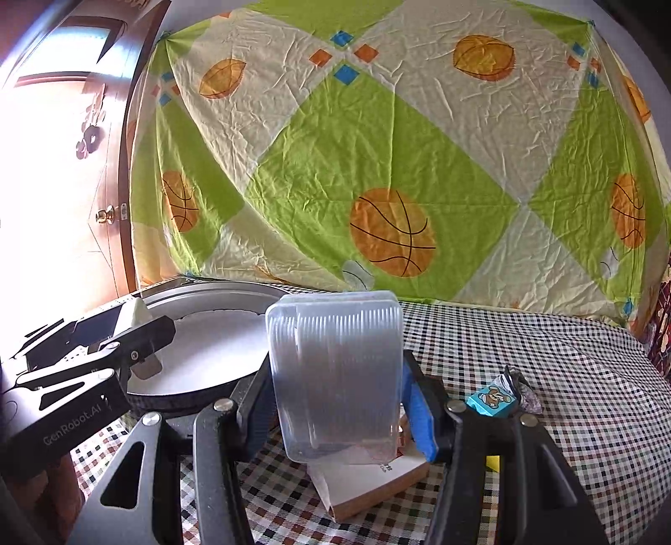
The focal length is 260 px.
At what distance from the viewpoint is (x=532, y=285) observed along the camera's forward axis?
0.390 meters

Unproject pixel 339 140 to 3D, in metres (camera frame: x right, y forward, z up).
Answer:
(0.001, 0.400, 0.261)

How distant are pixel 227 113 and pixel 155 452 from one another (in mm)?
606

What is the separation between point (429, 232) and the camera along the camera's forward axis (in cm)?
41.8

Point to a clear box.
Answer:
(336, 377)

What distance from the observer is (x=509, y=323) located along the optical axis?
38.9 cm

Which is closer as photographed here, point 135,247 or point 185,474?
point 185,474

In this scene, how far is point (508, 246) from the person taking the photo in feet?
1.260

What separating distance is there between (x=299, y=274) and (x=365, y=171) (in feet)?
0.824

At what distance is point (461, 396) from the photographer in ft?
0.768

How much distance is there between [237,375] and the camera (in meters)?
0.255

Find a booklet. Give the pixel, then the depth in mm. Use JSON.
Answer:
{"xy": [369, 482], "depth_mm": 126}

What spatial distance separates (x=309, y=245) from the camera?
0.501 metres

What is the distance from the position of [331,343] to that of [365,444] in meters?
0.048

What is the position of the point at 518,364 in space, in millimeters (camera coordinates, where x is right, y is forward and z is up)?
(242, 274, -102)

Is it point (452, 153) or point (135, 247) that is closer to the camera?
point (452, 153)

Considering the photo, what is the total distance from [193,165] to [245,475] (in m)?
0.629

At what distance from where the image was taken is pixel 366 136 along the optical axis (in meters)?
0.387

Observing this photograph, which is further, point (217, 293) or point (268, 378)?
point (217, 293)
